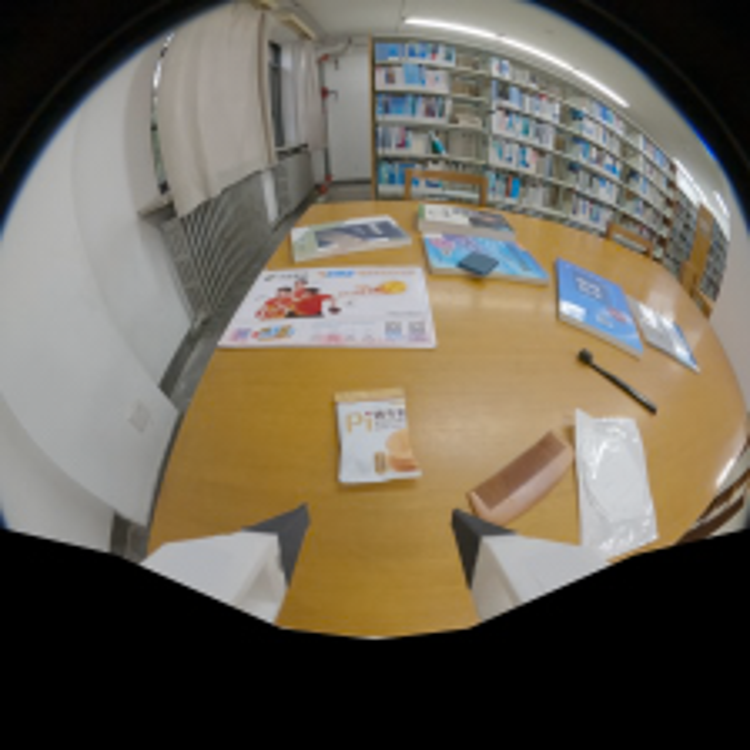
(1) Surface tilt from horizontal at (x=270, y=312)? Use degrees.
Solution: 0 deg
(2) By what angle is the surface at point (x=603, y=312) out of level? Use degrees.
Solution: 1 deg
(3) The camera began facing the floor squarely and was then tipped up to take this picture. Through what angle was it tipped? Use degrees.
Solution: 41 deg
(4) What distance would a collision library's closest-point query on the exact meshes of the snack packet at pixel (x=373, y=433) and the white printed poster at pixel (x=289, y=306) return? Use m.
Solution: 0.086 meters
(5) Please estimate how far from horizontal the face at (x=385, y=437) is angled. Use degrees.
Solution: 4 deg
